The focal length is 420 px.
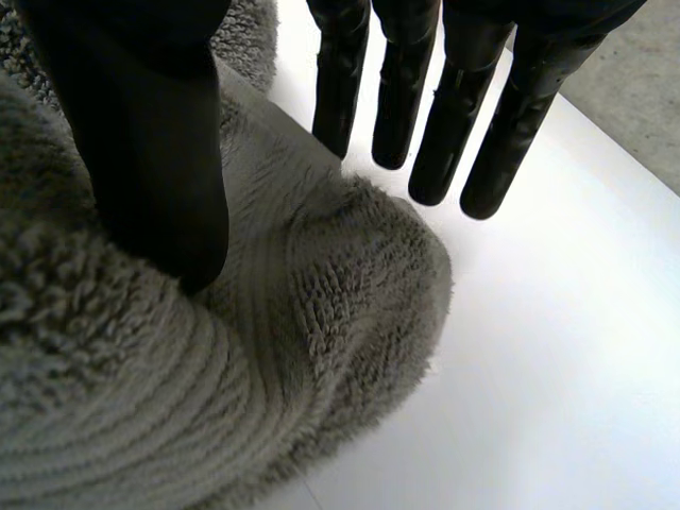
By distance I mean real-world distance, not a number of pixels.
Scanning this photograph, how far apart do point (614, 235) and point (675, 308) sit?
63mm

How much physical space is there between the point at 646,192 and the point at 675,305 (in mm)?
181

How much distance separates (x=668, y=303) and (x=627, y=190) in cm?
15.2

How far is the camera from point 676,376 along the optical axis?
236 millimetres

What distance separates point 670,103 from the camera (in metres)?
0.452

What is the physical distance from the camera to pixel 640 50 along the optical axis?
0.457m

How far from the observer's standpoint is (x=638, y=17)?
0.452 meters

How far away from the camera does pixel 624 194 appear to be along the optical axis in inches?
14.85

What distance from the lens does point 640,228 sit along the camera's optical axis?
338 mm

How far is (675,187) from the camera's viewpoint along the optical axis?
468 millimetres

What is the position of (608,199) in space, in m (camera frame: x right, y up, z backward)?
(0.231, 0.044, -0.352)

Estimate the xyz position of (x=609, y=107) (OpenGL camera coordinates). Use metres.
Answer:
(0.324, 0.170, -0.491)

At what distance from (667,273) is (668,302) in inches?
1.56

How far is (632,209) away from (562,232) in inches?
5.18

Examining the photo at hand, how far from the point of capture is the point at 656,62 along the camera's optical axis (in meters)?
0.451

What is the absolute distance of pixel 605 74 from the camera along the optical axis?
0.485 metres

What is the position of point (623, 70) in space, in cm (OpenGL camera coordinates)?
(32.7, 20.6, -47.2)
